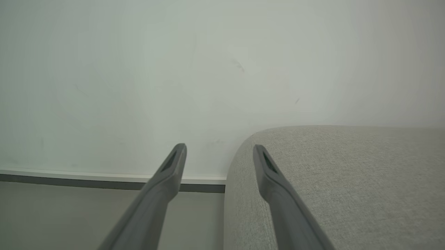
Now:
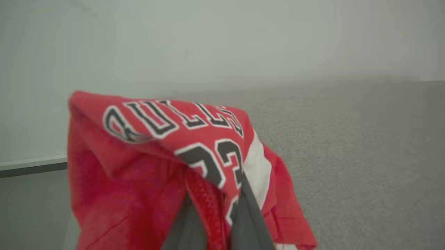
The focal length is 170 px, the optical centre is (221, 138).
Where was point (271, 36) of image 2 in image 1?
[339, 90]
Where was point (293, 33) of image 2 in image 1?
[357, 90]
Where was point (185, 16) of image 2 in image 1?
[280, 74]
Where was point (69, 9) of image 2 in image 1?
[206, 63]
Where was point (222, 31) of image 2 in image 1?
[303, 85]
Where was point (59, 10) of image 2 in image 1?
[200, 63]
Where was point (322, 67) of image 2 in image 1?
[381, 118]
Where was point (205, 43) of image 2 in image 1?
[289, 92]
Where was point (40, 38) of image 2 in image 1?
[179, 79]
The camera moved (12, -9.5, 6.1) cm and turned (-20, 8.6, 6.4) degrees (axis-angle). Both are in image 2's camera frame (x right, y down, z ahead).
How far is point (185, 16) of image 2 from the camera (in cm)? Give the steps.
Match in image 1: (280, 74)
Lens distortion: small
Without the rotation = (280, 74) rotated by (20, -8.6, -6.4) degrees = (250, -9)
Disparity in x = 250 - 185 = 65 px
Pixels from centre = 250 - 221 = 29 px
Depth = (focal length · move right - pixels from centre · move ahead) / disparity = (170 · 12 - 29 · 6.1) / 65 = (2040 - 176.9) / 65 = 1863.1 / 65 = 28.7 cm
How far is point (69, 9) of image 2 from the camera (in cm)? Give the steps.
Match in image 1: (206, 63)
Lens distortion: too large to triangulate
Depth ≈ 24.6 cm
